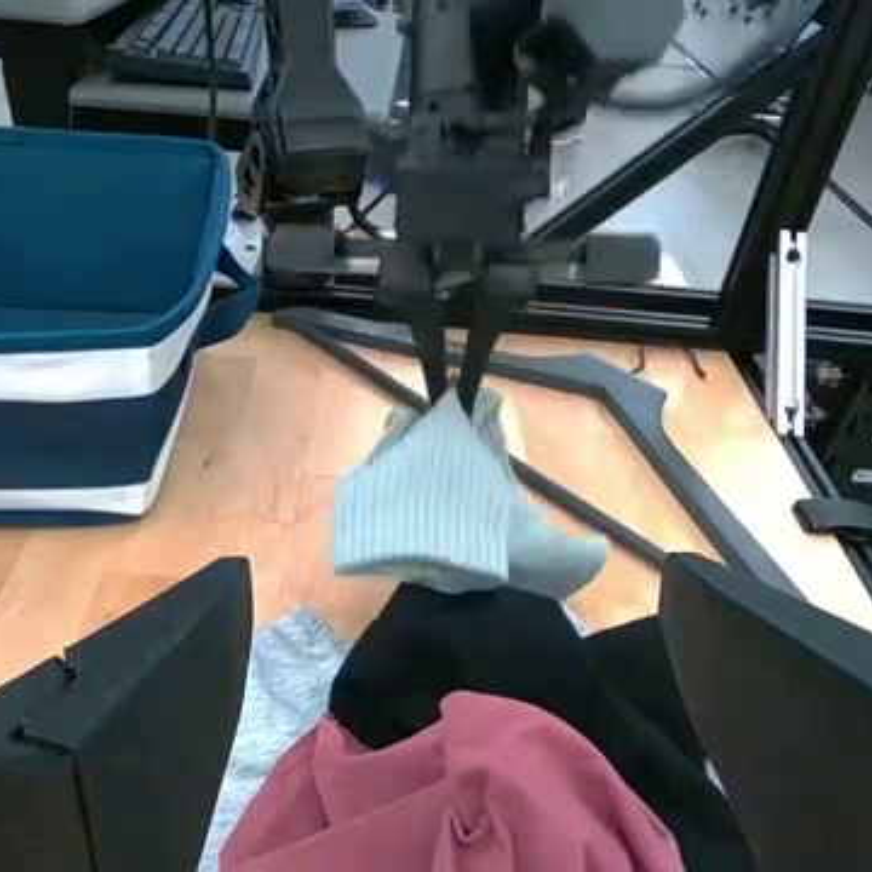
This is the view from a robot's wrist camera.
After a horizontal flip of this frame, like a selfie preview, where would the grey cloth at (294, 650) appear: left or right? right
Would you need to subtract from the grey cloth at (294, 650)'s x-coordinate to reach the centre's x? no
